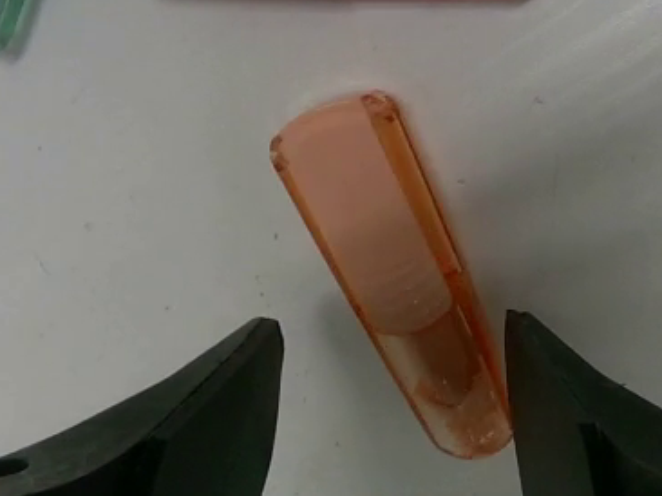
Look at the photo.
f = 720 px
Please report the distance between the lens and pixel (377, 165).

Around 0.142 m

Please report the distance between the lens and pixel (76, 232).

Around 0.195 m

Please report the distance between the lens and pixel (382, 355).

Around 0.160 m

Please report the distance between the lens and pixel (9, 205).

Around 0.201 m

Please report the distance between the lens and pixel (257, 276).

Around 0.177 m

